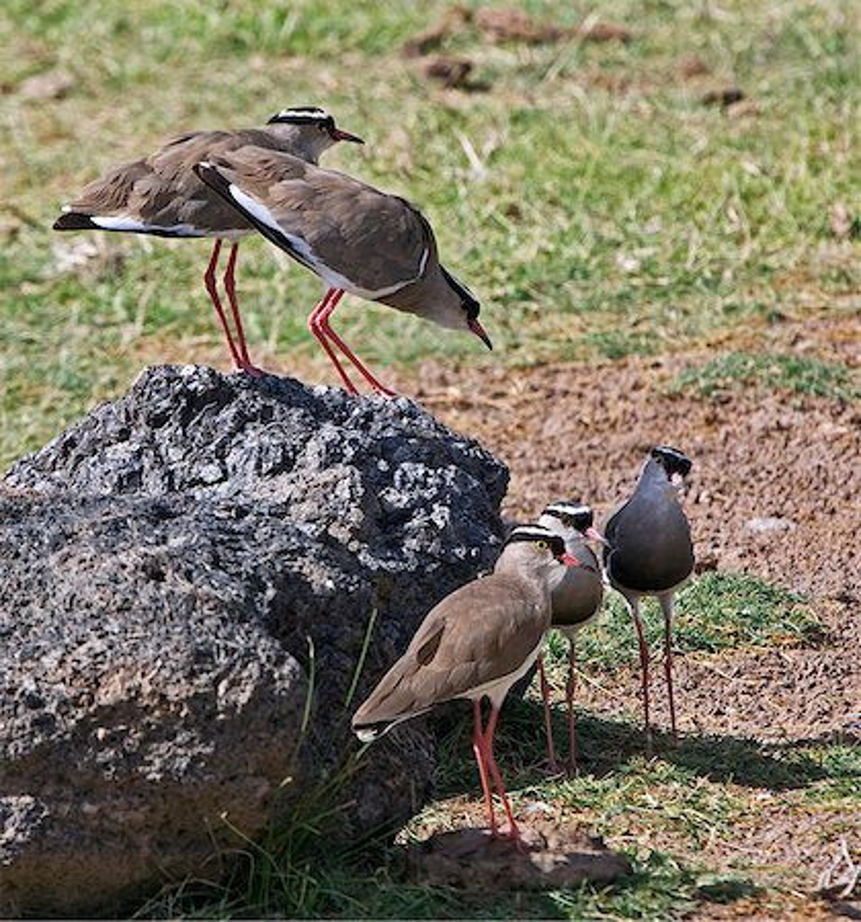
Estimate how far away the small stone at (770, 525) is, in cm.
1550.0
